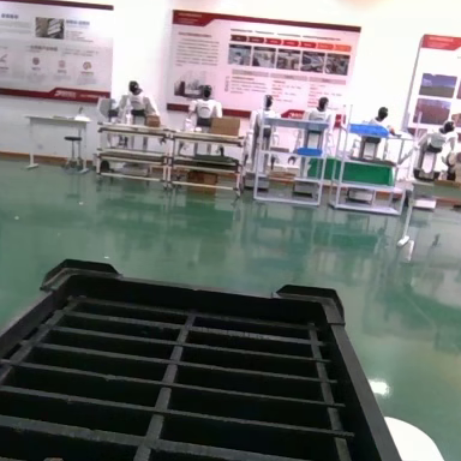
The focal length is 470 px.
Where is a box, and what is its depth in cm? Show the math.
Pixel: (227, 126)
Opposite edges: (211, 124), (240, 127)
Size in pixels = √((240 - 211)² + (127 - 124)²) = 29 px
Real size ≈ 38.2 cm
Depth = focal length · real size / size in pixels = 470 · 38.2 / 29 = 619.1 cm
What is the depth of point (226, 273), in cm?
333.4
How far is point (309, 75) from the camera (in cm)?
624.9
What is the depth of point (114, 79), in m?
6.443
